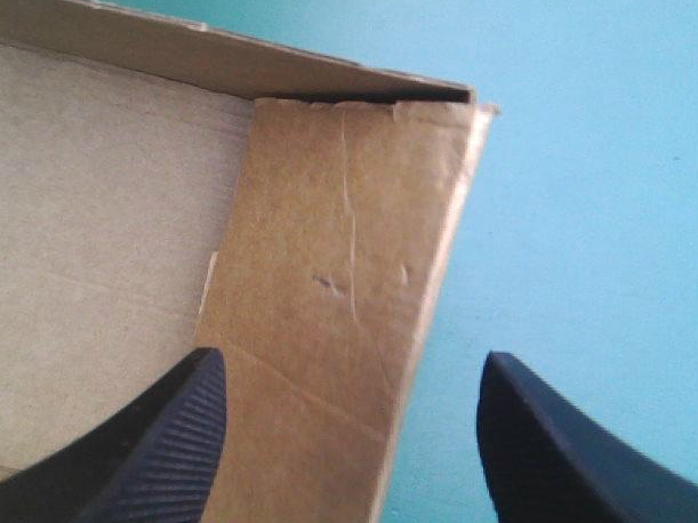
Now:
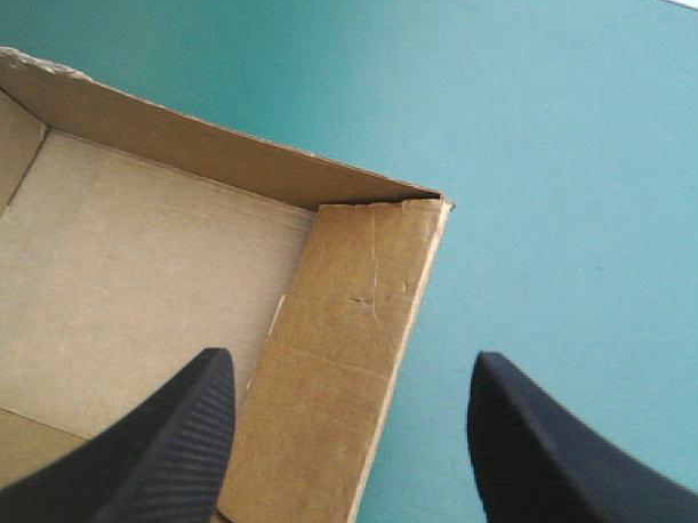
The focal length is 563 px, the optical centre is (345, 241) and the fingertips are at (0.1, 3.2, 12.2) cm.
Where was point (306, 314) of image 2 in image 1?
[249, 292]
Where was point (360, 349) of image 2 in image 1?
[335, 373]
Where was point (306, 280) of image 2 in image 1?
[245, 232]
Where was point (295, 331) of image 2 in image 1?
[234, 317]
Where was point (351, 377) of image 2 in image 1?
[322, 419]
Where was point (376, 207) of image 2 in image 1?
[347, 110]
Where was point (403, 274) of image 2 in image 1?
[402, 249]
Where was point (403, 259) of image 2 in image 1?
[401, 220]
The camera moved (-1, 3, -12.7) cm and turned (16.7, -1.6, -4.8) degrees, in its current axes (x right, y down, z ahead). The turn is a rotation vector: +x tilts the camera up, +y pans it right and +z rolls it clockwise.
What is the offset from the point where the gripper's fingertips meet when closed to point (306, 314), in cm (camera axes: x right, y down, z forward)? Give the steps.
In image 1: (249, 292)
Lens distortion: small
With the camera's turn undone = (249, 292) rotated by (-16.7, 1.6, 4.8) degrees = (248, 458)
Parallax in y = 458 - 314 = 144 px
Pixels from centre = 458 - 241 = 217 px
Depth = (focal length * move down - pixels from centre * move ahead) / parallax = (563 * 3 - 217 * (-12.7)) / 144 = (1689 - (-2755.9)) / 144 = 4444.9 / 144 = 30.9 cm
Right of the camera = (x - centre x) * depth / focal length = (306 - 345) * 30.9 / 563 = -2.1 cm
Down from the camera = (y - centre y) * depth / focal length = (314 - 241) * 30.9 / 563 = 4.0 cm
From the fingertips = (right, down, depth) - fingertips = (-2.1, 4.0, 30.9) - (0.1, 3.2, 12.2) = (-2.2, 0.8, 18.7) cm
Would the fingertips close on that exact spot? no
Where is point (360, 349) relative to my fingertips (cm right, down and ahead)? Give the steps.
In image 1: (335, 373)
Lens distortion: small
With the camera's turn undone = (335, 373) rotated by (-16.7, 1.6, 4.8) degrees = (331, 564)
Parallax in y = 564 - 349 = 215 px
Pixels from centre = 564 - 241 = 323 px
Depth = (focal length * move down - pixels from centre * move ahead) / parallax = (563 * 3 - 323 * (-12.7)) / 215 = (1689 - (-4102.1)) / 215 = 5791.1 / 215 = 26.9 cm
Right of the camera = (x - centre x) * depth / focal length = (360 - 345) * 26.9 / 563 = 0.7 cm
Down from the camera = (y - centre y) * depth / focal length = (349 - 241) * 26.9 / 563 = 5.2 cm
From the fingertips = (right, down, depth) - fingertips = (0.7, 5.2, 26.9) - (0.1, 3.2, 12.2) = (0.6, 2.0, 14.7) cm
Would the fingertips close on that exact spot? no
